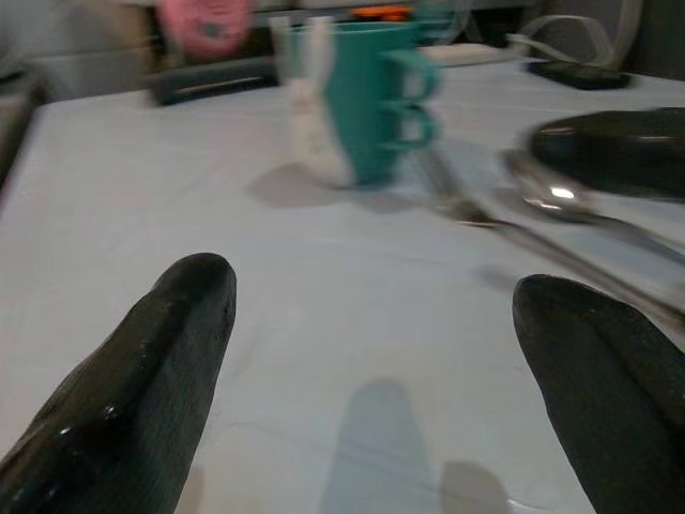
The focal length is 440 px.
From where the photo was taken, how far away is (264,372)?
15.8 cm

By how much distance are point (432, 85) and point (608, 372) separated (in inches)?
7.59

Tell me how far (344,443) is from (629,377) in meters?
0.092

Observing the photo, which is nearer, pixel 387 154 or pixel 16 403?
pixel 16 403

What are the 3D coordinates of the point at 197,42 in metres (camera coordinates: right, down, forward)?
(-0.198, -0.284, 0.576)

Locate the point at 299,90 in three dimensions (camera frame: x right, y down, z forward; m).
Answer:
(-0.028, -0.098, 0.257)

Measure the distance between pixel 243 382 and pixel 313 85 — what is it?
0.170 meters

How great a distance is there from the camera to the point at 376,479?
12.4 centimetres

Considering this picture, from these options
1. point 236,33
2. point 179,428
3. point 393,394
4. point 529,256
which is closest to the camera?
point 179,428

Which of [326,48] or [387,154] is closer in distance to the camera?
[326,48]

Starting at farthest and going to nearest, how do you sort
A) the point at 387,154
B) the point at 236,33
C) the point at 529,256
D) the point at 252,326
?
the point at 236,33
the point at 387,154
the point at 529,256
the point at 252,326

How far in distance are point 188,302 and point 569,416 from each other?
71 mm

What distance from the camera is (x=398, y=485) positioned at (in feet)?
0.400

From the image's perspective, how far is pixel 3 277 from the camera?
8.71 inches

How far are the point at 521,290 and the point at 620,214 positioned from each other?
0.192 meters

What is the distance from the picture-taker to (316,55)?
0.233m

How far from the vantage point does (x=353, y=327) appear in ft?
0.581

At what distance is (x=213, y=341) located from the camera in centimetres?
8.6

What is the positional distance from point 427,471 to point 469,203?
16.9cm

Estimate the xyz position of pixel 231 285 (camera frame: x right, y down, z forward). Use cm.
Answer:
(-2.6, 0.7, 9.8)

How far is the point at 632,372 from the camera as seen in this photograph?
6.3 centimetres

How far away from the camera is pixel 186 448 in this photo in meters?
0.075

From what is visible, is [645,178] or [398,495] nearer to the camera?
[398,495]
